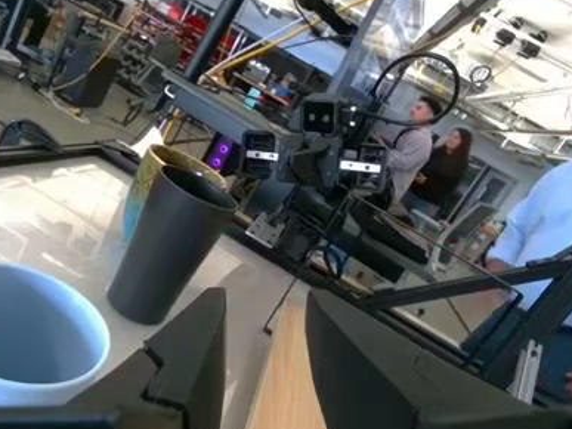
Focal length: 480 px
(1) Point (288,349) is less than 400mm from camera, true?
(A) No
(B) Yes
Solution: (B)
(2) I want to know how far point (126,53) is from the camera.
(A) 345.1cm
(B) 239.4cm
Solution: (A)
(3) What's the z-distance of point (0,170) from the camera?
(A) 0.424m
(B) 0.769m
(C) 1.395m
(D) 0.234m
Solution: (A)
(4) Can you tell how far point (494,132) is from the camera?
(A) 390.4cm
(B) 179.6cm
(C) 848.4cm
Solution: (A)
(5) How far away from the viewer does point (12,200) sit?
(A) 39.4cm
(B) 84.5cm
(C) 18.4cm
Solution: (A)
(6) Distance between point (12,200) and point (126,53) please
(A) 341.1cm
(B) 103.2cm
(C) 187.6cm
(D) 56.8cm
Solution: (A)
